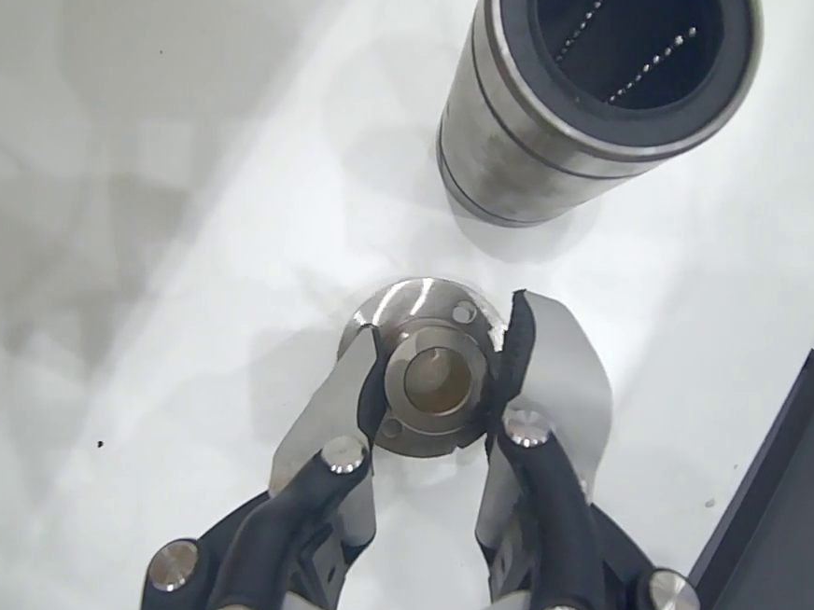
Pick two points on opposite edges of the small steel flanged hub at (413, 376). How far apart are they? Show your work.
Real size ≈ 5.1 cm
Opposite edges: (398, 453), (434, 278)
Apparent size = √((434 - 398)² + (453 - 278)²) = 179 px
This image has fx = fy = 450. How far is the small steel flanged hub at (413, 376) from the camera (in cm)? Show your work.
Distance from the camera = focal length × real size / apparent size = 450 × 5.1 / 179 = 12.8 cm
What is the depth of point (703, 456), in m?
0.153
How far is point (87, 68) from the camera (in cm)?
13.2
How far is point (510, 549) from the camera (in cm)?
8.3
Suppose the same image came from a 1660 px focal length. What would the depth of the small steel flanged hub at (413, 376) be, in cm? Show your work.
Distance from the camera = focal length × real size / apparent size = 1660 × 5.1 / 179 = 47.3 cm
